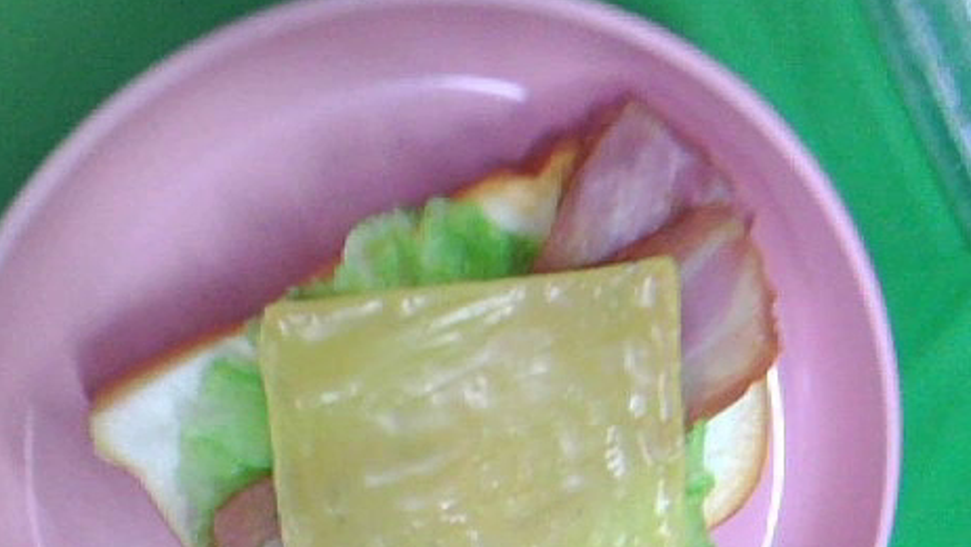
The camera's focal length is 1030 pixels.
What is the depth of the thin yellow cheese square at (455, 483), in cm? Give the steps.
Actual size ≈ 8.7 cm
Endpoints: (278, 504), (683, 457)
Apparent size = √((683 − 278)² + (504 − 457)²) = 408 px
Distance from the camera = focal length × actual size ÷ apparent size = 1030 × 8.7 ÷ 408 = 22.0 cm
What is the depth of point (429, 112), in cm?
21.9
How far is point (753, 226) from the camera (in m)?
0.23
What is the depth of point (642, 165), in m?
0.21
